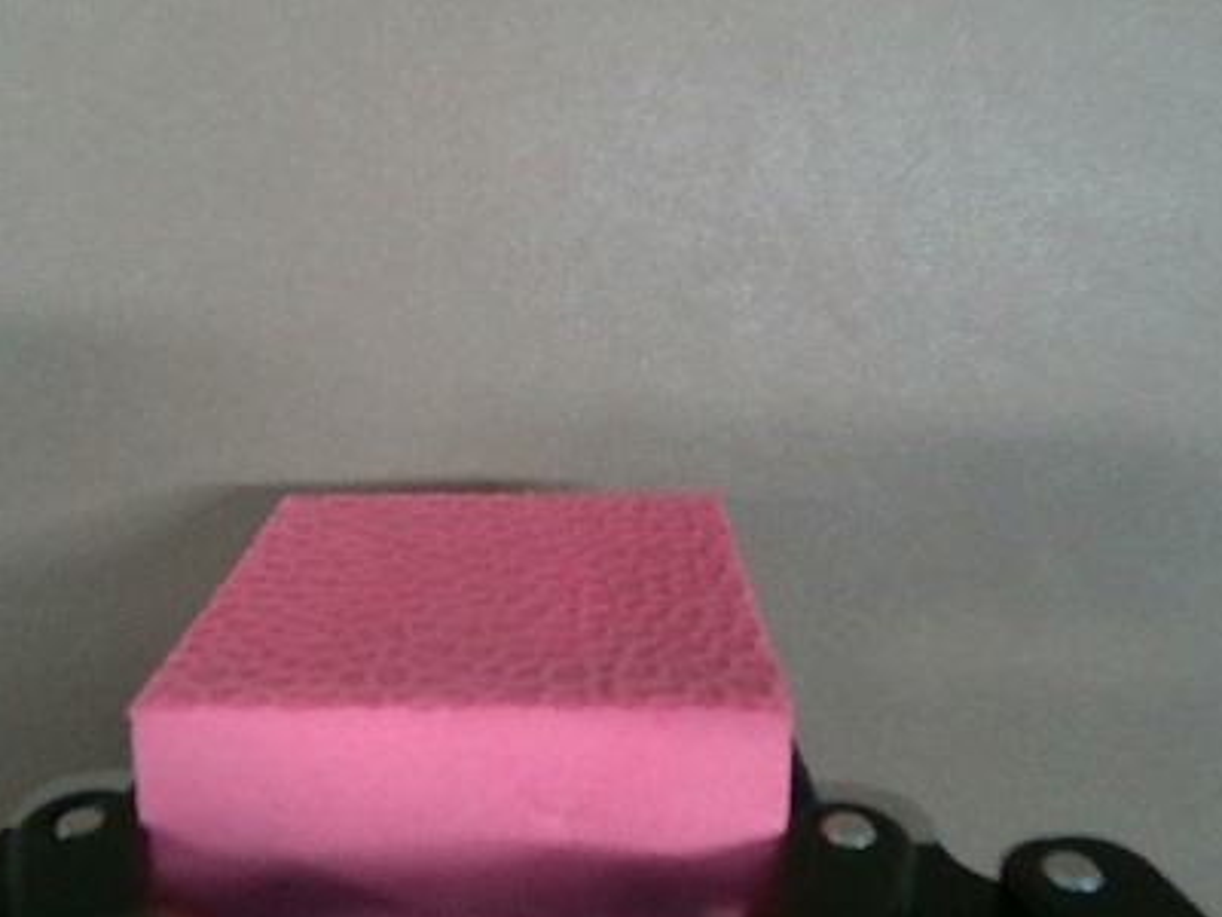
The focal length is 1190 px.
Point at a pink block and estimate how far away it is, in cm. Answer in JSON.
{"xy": [459, 750], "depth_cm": 11.0}
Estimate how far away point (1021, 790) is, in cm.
20.9
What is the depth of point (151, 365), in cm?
17.9
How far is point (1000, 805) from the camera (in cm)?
20.8
